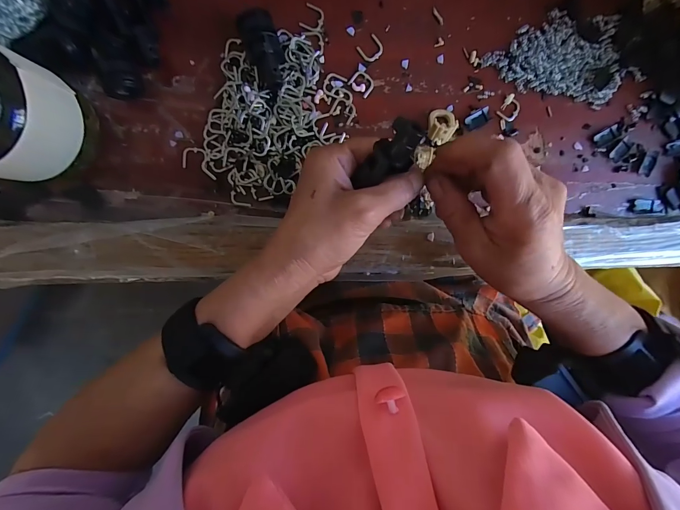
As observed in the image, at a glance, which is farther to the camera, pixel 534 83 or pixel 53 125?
pixel 534 83

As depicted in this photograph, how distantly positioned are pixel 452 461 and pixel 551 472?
3.4cm

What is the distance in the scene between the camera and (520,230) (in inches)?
6.43

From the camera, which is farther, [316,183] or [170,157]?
[170,157]

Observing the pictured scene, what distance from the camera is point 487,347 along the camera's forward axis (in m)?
0.282

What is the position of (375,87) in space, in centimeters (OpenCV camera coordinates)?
(3.0, -14.0, 26.6)

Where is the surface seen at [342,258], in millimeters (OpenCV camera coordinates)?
(1, 2, 182)

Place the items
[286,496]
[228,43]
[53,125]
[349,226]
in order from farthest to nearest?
[228,43] → [53,125] → [349,226] → [286,496]

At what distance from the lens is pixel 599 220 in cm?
27.6

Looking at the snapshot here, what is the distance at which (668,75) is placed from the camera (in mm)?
274

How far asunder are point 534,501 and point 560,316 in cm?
12.4

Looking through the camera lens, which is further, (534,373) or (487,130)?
(487,130)

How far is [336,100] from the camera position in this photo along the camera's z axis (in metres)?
0.262

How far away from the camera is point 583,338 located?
20.2cm

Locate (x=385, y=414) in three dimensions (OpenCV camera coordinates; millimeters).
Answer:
(20, 70, 142)

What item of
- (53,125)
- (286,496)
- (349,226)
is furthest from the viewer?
(53,125)

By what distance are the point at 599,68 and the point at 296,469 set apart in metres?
0.372

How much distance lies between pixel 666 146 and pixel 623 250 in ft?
0.351

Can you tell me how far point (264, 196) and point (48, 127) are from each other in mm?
136

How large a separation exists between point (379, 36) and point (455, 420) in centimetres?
28.1

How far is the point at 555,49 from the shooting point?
267 millimetres

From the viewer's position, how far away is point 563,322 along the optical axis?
199 millimetres

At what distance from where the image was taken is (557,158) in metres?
0.281
